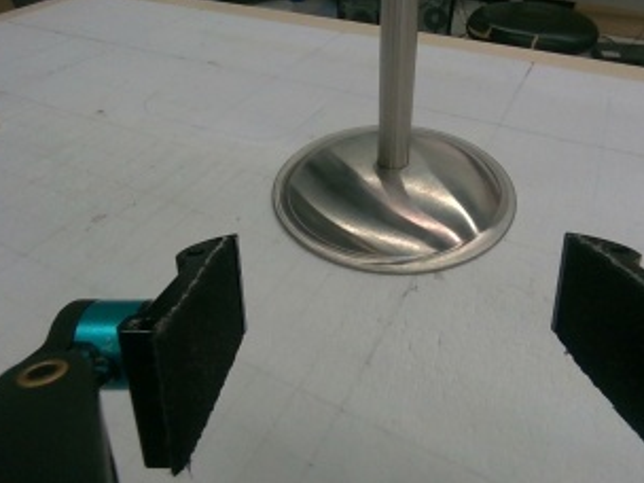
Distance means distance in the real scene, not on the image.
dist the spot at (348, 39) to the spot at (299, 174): 255 mm
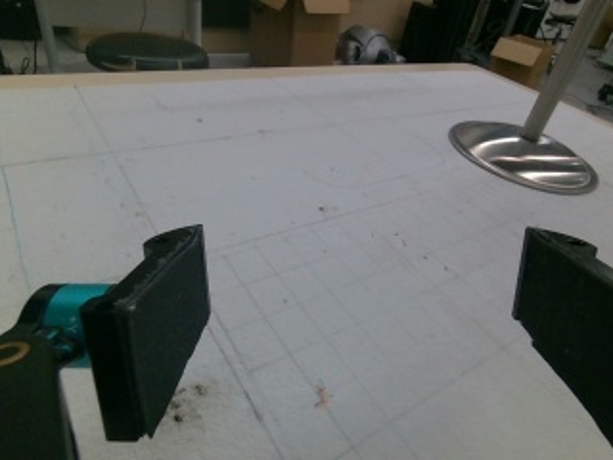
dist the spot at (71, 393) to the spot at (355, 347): 117 mm
